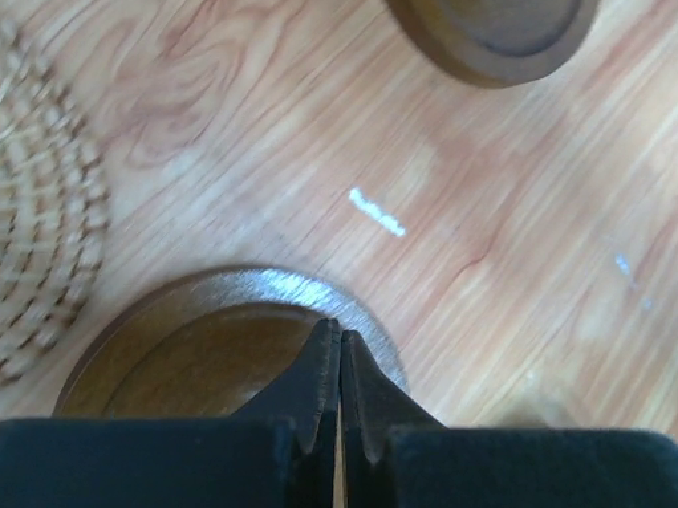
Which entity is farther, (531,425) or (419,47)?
(531,425)

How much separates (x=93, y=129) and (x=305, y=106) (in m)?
0.06

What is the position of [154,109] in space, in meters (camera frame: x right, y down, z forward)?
(-0.049, -0.039, 0.139)

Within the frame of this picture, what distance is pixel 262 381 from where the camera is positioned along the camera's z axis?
0.506ft

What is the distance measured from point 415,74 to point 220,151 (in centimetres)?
7.5

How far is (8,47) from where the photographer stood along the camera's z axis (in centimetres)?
11.8

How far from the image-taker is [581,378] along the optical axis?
9.45 inches

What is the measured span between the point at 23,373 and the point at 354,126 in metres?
0.12

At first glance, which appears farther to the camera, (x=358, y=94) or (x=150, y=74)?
(x=358, y=94)

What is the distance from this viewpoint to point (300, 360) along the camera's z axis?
10.8 centimetres

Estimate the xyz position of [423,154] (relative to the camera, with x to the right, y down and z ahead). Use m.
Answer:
(0.030, -0.035, 0.184)

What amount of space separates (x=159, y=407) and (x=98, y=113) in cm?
8.0

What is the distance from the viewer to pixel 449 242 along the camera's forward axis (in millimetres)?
193

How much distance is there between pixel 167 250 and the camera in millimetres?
144

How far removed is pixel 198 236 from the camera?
14.8 cm

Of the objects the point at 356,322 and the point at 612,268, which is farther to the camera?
the point at 612,268

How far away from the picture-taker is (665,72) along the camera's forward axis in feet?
0.82

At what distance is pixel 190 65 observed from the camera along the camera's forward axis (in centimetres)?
14.3

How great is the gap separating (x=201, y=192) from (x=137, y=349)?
0.152 feet

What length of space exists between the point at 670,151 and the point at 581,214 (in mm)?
74

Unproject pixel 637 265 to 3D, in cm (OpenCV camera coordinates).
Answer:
(14.8, 0.6, 25.4)

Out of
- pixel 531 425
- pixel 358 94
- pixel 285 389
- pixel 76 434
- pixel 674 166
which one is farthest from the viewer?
pixel 674 166

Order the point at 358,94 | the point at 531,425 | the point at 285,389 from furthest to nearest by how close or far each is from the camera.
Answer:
the point at 531,425
the point at 358,94
the point at 285,389
